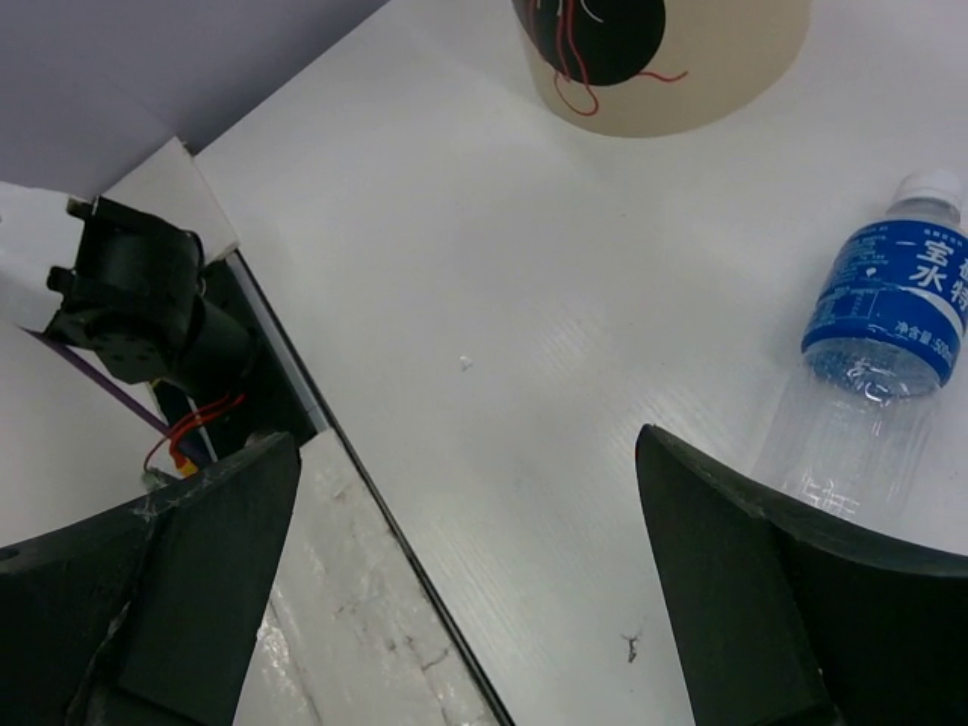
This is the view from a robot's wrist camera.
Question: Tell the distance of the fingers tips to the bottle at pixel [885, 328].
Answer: 216 millimeters away.

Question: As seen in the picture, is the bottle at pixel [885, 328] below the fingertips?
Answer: No.

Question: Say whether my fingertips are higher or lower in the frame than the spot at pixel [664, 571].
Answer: In the frame, the fingertips appear higher than the spot at pixel [664, 571].

